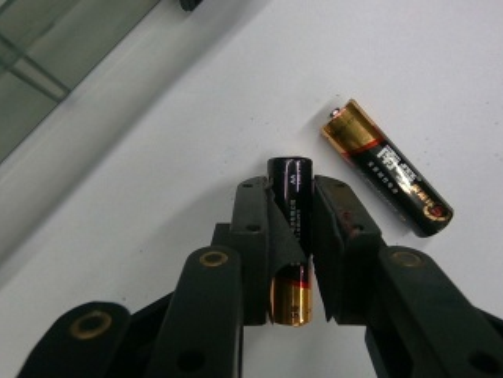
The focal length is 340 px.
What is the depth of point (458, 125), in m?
0.12
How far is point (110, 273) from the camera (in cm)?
10.2
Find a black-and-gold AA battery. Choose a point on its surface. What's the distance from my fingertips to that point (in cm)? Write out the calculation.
Where the fingertips would meet: at (287, 209), depth: about 11.2 cm
Black-and-gold AA battery: at (352, 131), depth: about 10.2 cm
Ahead = object depth - fingertip depth = 10.2 - 11.2 = -1.0 cm
Right of the fingertips: about 1.9 cm
Down from the fingertips: about -2.4 cm
Total distance = sqrt(ahead^2 + right^2 + down^2) = sqrt((-1.0)^2 + 1.9^2 + (-2.4)^2) = 3.2 cm
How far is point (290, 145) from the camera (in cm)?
11.2
